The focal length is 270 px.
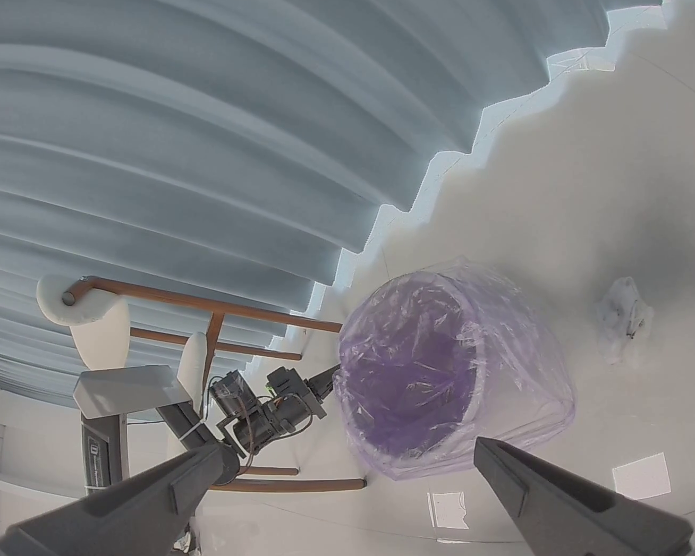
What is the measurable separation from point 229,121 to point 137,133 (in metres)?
0.214

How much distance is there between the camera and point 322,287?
1.041 metres

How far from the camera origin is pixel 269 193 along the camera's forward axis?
2.214 ft

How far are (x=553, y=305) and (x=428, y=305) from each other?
233 millimetres

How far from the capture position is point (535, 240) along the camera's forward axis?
436 mm

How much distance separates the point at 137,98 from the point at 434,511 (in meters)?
1.065

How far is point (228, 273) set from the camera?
0.893 meters

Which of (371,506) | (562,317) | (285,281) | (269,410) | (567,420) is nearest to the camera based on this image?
(567,420)

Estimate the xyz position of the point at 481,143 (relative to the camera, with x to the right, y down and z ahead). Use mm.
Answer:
(311, -326, 588)

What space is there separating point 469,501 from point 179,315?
108.1 centimetres

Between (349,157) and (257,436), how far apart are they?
609 millimetres

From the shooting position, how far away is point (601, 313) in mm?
292

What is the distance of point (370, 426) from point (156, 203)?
29.09 inches

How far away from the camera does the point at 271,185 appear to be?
2.201 feet

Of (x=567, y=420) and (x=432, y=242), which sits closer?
(x=567, y=420)

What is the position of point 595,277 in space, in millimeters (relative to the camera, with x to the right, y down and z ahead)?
(383, -13, 338)

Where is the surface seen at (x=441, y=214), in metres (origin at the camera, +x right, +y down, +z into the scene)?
(0.224, -0.154, 0.638)

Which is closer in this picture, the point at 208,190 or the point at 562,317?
the point at 562,317

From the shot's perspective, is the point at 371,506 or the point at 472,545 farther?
the point at 371,506

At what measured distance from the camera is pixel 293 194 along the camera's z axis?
702mm

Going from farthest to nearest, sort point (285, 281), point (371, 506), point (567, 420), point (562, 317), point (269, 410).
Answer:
1. point (285, 281)
2. point (371, 506)
3. point (269, 410)
4. point (562, 317)
5. point (567, 420)

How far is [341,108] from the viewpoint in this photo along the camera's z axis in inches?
22.33

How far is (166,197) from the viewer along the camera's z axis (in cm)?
64.8
